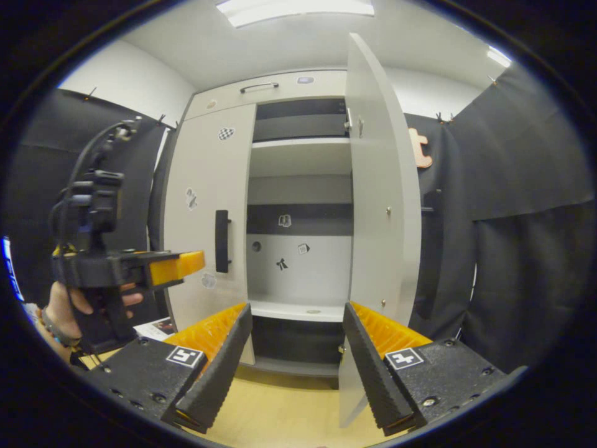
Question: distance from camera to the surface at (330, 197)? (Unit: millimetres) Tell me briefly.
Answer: Approximately 666 millimetres.

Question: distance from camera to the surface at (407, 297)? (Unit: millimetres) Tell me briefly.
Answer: Approximately 127 millimetres.

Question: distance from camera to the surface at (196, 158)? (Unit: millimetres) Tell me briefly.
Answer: Approximately 464 millimetres.

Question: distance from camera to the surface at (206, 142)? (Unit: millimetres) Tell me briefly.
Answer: Approximately 464 millimetres.

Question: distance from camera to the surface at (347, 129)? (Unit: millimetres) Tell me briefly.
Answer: Approximately 419 millimetres.

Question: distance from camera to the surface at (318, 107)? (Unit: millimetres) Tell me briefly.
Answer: Approximately 476 millimetres.

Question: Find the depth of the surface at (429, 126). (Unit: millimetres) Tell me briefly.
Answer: Somewhere near 877 millimetres.

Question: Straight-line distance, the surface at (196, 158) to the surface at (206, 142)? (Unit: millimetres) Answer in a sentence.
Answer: The distance is about 60 millimetres.

